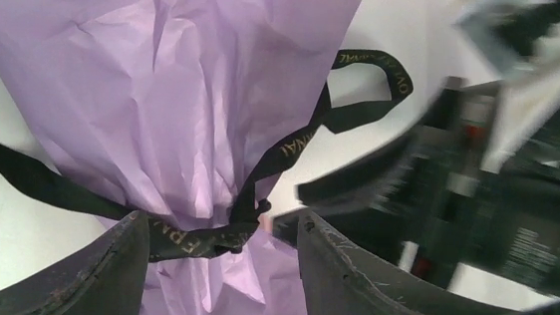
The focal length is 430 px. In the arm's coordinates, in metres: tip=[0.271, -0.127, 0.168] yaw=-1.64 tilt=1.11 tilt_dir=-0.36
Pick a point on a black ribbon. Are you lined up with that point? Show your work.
Black ribbon: pixel (191, 239)
Spot straight below the gripper: (104, 226)
Offset right in the image ≈ 0.028 m
Offset up in the image ≈ -0.008 m
Image right, in the arm's axes = (cos(yaw), sin(yaw)) = (cos(-1.64), sin(-1.64)) = (-0.069, -0.998)
Image up, in the arm's axes = (-sin(yaw), cos(yaw)) = (0.998, -0.069)
Move = offset right × image right + offset up × image up = 0.028 × (-0.069, -0.998) + (-0.008) × (0.998, -0.069) = (-0.010, -0.027) m
Goal = tip + move = (0.271, -0.127) + (-0.010, -0.027) = (0.261, -0.154) m
Distance to move = √((-0.010)² + (-0.027)²) = 0.029 m
Lined up (within 0.02 m)? 0.029 ≥ 0.02, so no
